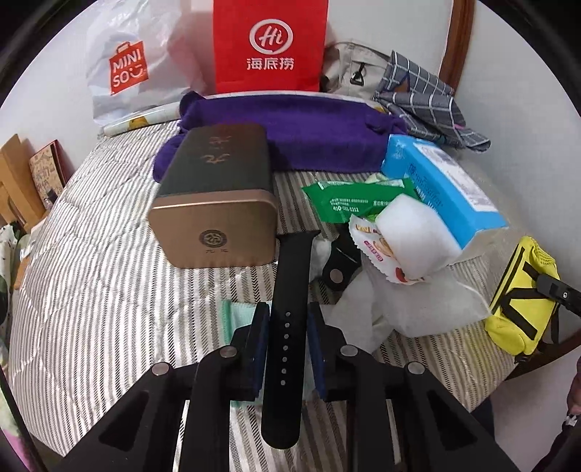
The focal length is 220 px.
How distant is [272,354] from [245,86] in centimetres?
48.5

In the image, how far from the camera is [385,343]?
139 millimetres

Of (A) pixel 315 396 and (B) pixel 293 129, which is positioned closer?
(A) pixel 315 396

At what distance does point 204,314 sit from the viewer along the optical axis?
0.467 ft

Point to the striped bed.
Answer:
[91,291]

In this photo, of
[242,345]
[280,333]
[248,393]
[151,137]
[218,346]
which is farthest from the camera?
[151,137]

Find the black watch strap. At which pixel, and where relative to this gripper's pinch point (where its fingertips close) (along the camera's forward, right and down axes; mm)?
[289,309], offset (-13, 2, -4)

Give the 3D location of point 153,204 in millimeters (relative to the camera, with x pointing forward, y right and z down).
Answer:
(113, -79, -28)

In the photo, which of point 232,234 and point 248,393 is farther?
point 232,234

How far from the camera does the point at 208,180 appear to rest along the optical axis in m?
0.125

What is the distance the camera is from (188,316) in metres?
0.140

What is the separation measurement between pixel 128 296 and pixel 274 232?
0.414 feet

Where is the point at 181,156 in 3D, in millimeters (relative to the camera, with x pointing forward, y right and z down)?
(145, -80, -73)

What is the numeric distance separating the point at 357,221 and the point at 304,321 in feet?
0.269

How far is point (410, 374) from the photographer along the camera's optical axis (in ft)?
0.200

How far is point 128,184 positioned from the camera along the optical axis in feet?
0.725

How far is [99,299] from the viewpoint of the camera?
13.5 cm

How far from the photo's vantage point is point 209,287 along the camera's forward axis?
6.07 inches

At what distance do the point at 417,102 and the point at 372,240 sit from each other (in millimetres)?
378
